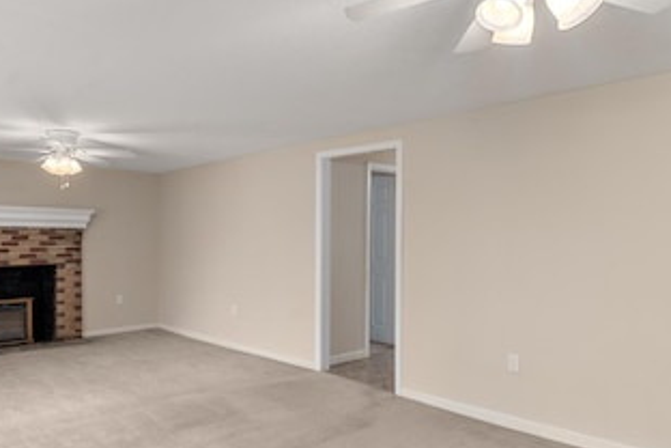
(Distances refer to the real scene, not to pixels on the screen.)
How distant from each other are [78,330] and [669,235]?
588cm

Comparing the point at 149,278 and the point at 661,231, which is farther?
the point at 149,278

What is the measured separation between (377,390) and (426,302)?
0.88 m

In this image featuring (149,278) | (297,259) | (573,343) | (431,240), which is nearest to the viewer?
(573,343)

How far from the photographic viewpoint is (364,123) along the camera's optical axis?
14.8 ft

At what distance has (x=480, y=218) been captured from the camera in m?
4.08

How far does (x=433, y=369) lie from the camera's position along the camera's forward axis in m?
4.28

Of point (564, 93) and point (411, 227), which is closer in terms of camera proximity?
point (564, 93)

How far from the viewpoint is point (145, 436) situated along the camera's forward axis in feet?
10.6

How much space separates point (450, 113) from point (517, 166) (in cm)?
65

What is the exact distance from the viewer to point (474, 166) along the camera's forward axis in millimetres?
4129

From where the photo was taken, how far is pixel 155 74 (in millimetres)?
2945

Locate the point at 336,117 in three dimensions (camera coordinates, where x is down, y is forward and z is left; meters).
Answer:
(-0.82, 4.24, 0.04)

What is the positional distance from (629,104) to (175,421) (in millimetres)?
3455

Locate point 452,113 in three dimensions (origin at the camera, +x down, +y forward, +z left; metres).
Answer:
(-0.82, 4.22, -0.82)

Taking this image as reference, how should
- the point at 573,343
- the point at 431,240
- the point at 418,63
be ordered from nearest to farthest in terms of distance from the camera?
the point at 418,63 < the point at 573,343 < the point at 431,240

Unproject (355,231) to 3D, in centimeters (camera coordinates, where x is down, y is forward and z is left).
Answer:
(9, 582, -16)

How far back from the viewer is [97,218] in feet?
21.3

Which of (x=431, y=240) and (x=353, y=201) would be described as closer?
(x=431, y=240)

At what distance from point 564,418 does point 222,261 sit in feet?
12.4

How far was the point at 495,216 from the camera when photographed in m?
4.01

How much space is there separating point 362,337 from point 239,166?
7.53 feet

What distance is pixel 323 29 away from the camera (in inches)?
96.5
